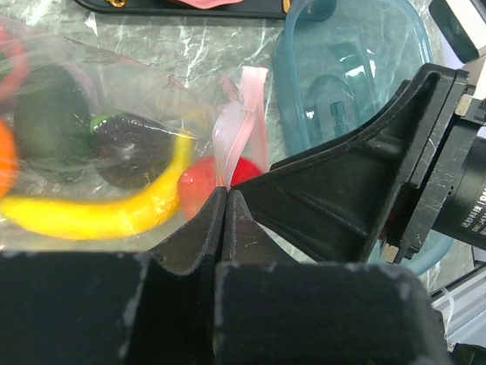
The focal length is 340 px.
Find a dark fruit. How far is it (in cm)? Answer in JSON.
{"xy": [135, 150], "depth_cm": 28.8}
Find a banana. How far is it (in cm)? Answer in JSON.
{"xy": [95, 212], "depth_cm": 26.8}
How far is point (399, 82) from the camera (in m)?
0.554
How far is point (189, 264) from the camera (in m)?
0.070
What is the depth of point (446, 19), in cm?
17.4
